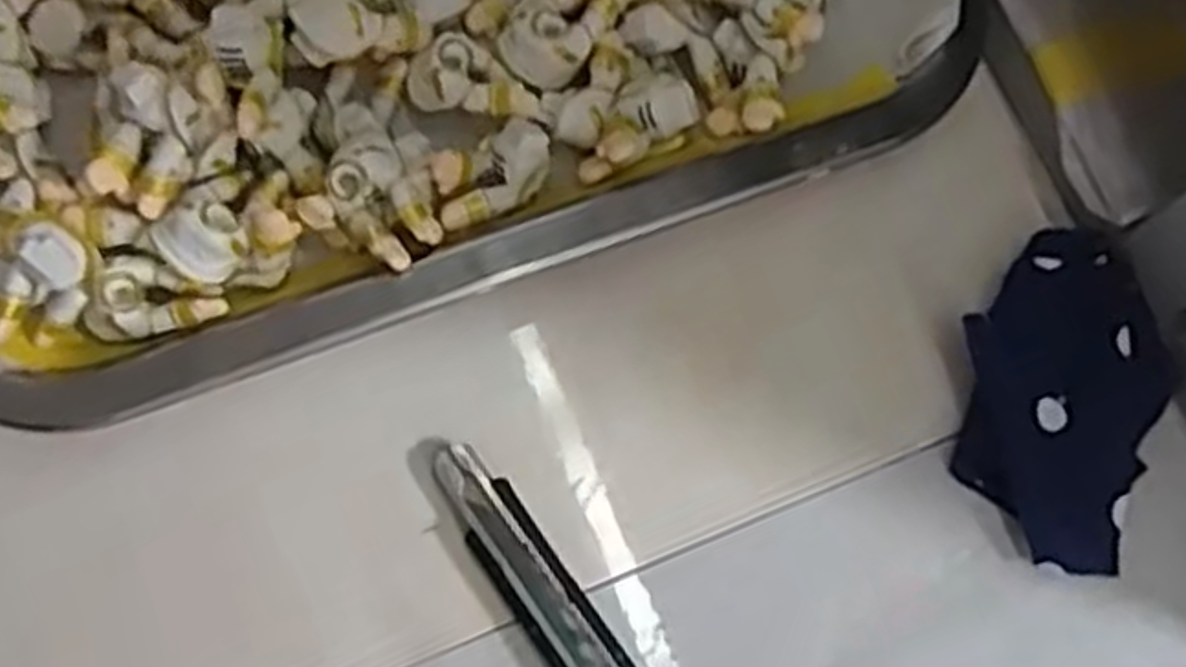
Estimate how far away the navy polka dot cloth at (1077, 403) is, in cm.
27.6
